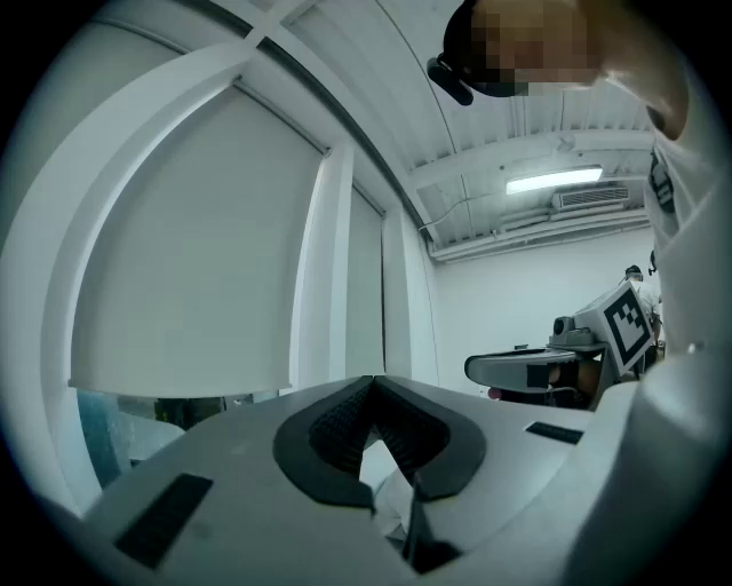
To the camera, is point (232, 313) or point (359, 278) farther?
point (359, 278)

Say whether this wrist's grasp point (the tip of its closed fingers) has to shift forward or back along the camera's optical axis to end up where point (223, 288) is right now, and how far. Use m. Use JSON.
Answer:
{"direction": "forward", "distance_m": 0.366}

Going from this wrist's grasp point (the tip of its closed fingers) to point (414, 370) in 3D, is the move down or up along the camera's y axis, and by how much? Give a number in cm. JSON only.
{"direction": "down", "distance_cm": 53.9}

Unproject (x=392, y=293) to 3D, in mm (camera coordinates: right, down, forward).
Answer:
(208, 4, 1420)

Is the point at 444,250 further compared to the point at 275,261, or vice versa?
the point at 444,250

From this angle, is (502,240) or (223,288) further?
(502,240)

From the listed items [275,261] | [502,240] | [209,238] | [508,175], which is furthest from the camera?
[502,240]

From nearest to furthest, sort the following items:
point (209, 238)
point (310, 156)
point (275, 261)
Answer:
point (209, 238)
point (275, 261)
point (310, 156)

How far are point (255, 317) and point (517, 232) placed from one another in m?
2.836

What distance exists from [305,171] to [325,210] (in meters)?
0.335

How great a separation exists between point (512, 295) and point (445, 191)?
1.738 meters

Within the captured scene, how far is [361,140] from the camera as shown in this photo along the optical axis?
1.091 meters

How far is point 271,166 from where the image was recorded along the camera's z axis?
66.7cm

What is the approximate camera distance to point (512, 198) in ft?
5.287

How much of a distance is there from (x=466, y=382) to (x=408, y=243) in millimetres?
2105

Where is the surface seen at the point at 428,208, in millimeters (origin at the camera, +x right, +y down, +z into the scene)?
(757, -1056, 1971)

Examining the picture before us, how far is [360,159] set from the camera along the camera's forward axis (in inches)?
45.27

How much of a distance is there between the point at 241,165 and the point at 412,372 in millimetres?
1559

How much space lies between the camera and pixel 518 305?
6.521ft

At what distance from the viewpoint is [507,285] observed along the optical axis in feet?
7.024

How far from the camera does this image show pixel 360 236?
1328 mm

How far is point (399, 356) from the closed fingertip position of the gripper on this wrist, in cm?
124.3

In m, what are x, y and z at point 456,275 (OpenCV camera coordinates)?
(1.440, -0.288, 2.603)

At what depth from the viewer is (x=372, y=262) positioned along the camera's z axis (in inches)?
55.63

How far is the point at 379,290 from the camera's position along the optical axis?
1.433 meters

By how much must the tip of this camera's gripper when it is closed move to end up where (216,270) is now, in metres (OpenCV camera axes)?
(-0.506, -0.127, 0.351)

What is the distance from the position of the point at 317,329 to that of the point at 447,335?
2.337 metres
